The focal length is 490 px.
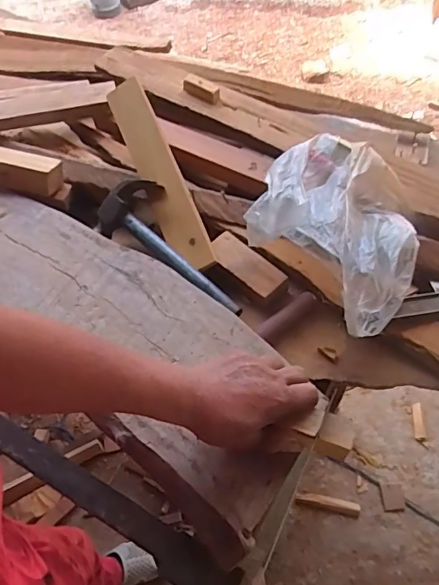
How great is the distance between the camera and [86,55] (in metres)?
0.86

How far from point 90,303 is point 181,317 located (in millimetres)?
106

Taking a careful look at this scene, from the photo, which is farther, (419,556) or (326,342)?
(419,556)

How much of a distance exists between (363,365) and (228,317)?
167 millimetres

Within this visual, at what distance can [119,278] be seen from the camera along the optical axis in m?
0.57

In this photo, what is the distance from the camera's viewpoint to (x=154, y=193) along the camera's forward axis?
2.150 feet

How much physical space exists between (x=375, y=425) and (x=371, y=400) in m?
0.07

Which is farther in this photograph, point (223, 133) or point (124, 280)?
point (223, 133)

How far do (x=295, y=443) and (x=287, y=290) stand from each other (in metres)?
0.23

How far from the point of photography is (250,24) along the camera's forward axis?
260.3 cm

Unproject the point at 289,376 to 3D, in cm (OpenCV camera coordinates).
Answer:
(6.3, 7.6, 43.5)

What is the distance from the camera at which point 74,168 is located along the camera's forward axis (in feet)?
2.28

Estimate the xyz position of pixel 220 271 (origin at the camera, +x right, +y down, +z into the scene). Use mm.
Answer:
(1, -25, 615)

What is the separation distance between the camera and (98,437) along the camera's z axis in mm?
1227

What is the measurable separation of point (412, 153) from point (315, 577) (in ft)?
2.91

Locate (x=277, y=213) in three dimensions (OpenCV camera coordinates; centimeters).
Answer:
(6.6, -9.0, 57.0)

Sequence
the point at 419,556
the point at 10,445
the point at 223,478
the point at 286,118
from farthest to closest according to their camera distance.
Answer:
the point at 419,556 → the point at 286,118 → the point at 10,445 → the point at 223,478

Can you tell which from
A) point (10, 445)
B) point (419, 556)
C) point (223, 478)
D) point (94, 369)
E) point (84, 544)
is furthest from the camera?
point (419, 556)

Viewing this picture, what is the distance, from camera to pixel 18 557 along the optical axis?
25.5 centimetres

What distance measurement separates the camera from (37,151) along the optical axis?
70.1cm

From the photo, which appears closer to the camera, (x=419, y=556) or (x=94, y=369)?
(x=94, y=369)

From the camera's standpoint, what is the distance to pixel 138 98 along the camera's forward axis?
67.8cm

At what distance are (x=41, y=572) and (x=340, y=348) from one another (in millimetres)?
402
